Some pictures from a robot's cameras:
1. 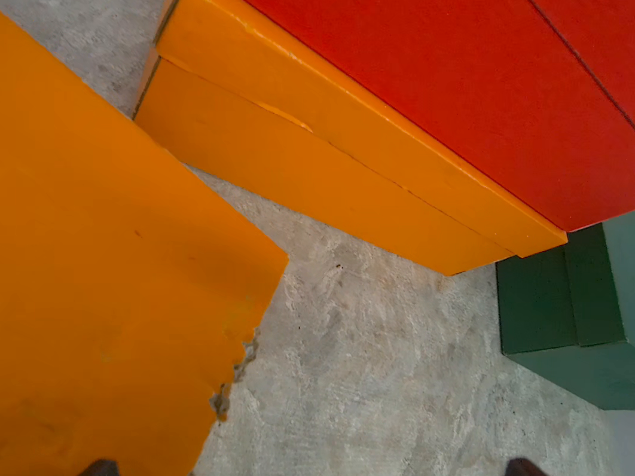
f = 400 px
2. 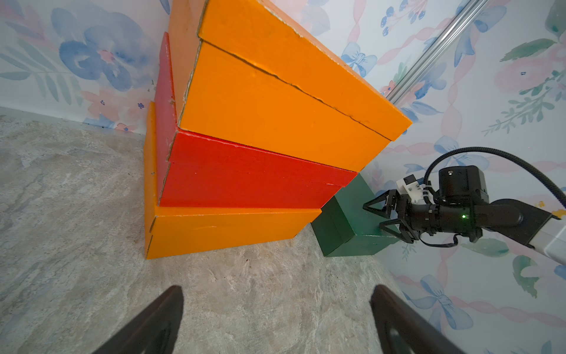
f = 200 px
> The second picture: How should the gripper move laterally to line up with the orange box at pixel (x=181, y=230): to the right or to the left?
left
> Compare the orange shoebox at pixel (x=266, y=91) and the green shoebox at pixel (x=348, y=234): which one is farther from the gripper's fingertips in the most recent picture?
green shoebox
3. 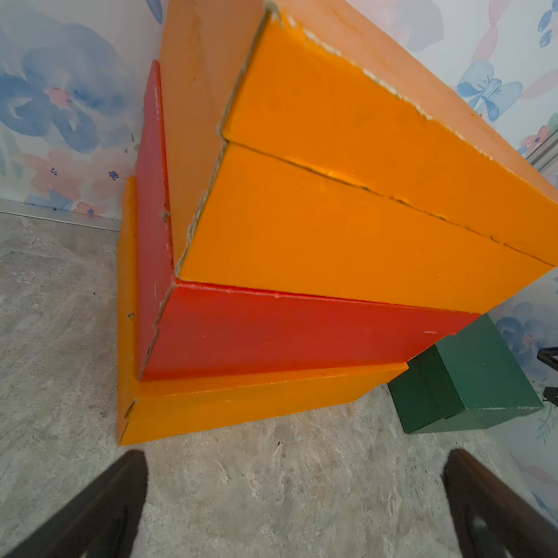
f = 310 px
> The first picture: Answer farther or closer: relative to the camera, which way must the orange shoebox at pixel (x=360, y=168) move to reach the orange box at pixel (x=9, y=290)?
closer
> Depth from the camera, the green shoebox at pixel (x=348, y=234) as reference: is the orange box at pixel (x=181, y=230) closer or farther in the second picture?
closer
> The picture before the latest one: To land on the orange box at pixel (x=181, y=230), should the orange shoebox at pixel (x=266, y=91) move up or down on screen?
down
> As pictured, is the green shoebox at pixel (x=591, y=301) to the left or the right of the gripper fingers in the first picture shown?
right
